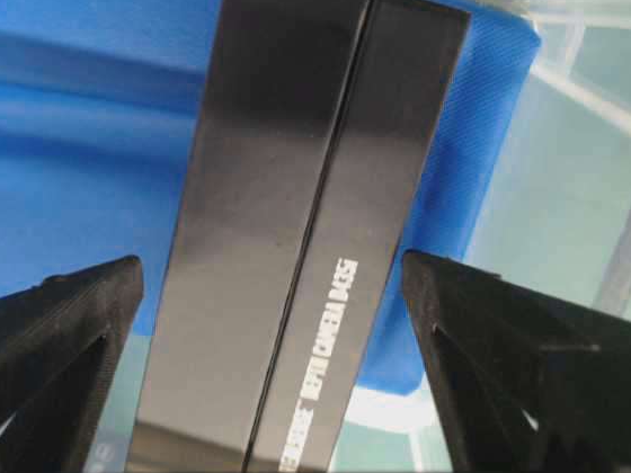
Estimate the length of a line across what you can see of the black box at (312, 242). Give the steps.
Physical size ≈ 5.0 cm
Endpoints: (180, 211), (390, 261)
Apparent size = √((390 - 180)² + (261 - 211)²) = 216 px
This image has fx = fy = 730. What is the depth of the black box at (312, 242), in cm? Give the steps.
Distance from the camera = focal length × physical size / apparent size = 730 × 5.0 / 216 = 16.9 cm
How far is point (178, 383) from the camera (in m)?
0.186
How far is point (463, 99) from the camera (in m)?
0.246
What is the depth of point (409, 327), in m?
0.276
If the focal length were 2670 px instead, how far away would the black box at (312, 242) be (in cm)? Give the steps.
Distance from the camera = focal length × physical size / apparent size = 2670 × 5.0 / 216 = 61.8 cm
